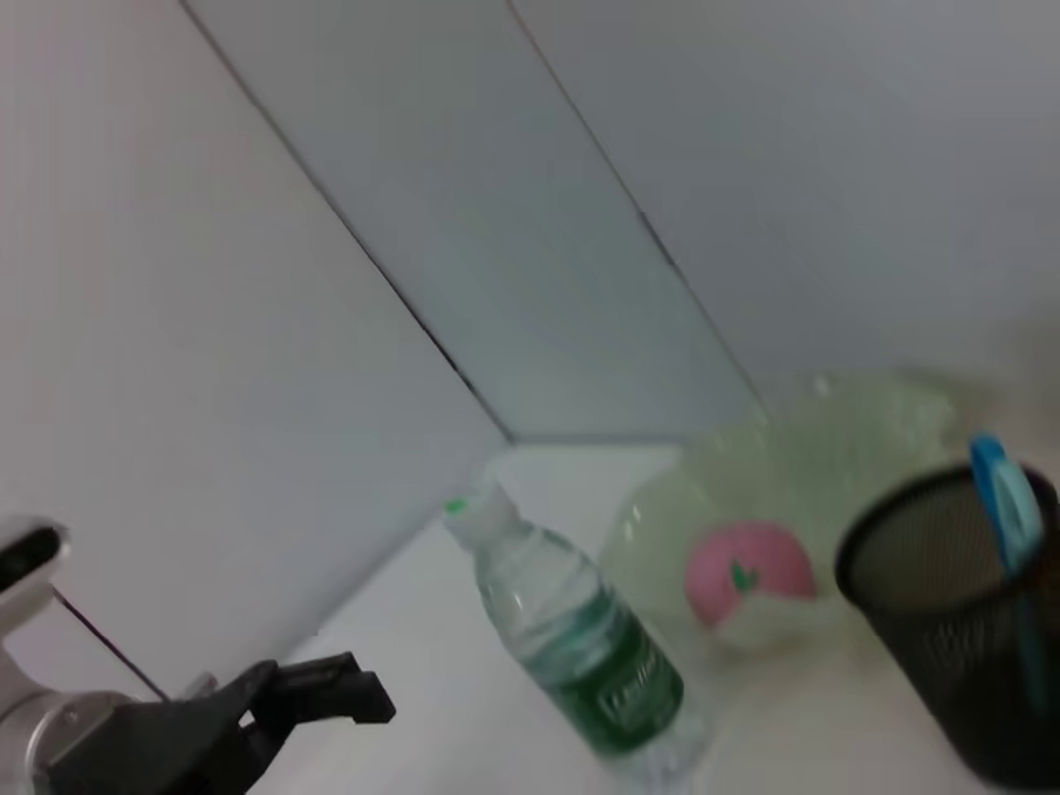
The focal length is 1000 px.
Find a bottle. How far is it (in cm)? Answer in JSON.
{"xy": [550, 603], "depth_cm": 44.7}
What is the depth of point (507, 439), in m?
1.055
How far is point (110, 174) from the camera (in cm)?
88.0
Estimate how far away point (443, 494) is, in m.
1.021
